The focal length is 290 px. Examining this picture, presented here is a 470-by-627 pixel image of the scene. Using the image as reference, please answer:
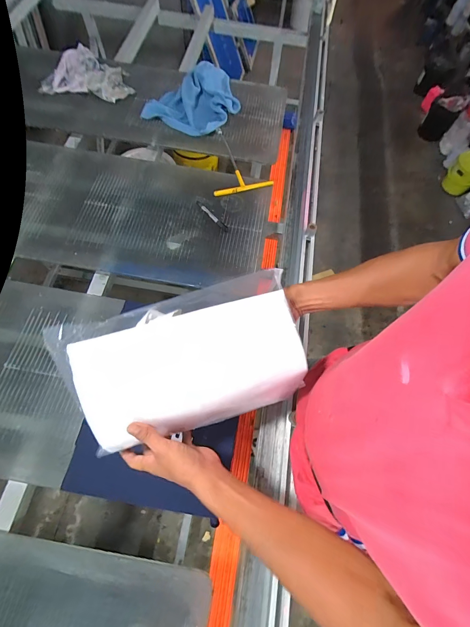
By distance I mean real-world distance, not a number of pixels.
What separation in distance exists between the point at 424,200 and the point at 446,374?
1.92 m

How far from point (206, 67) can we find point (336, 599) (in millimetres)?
1397

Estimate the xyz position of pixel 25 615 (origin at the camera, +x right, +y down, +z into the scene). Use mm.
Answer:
(-338, 486, 462)

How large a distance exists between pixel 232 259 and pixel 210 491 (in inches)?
20.80

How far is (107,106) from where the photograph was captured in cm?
99.2

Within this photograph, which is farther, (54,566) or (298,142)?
(298,142)

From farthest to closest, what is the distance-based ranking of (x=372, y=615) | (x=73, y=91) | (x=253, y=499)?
(x=73, y=91), (x=253, y=499), (x=372, y=615)

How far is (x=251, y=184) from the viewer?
84.6 cm

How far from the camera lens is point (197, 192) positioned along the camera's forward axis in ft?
2.73

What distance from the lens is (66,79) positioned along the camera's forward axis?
99.9cm

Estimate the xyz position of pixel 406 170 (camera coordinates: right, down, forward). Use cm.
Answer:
(102.8, -85.5, 172.0)

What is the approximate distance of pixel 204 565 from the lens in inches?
41.97

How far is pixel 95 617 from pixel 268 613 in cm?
28.5

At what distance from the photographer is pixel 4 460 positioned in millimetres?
548

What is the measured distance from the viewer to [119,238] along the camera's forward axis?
2.531ft

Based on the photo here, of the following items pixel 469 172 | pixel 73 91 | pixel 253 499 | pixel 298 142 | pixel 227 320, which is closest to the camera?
pixel 253 499

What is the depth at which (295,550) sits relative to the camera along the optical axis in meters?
0.33

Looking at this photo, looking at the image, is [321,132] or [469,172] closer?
[321,132]

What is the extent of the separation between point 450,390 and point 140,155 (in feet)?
3.52

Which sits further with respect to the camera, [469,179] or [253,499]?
[469,179]

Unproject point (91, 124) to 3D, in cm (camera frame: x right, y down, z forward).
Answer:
(-48.4, -63.7, 96.8)

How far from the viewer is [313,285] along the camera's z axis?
496 mm

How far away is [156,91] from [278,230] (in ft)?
2.40
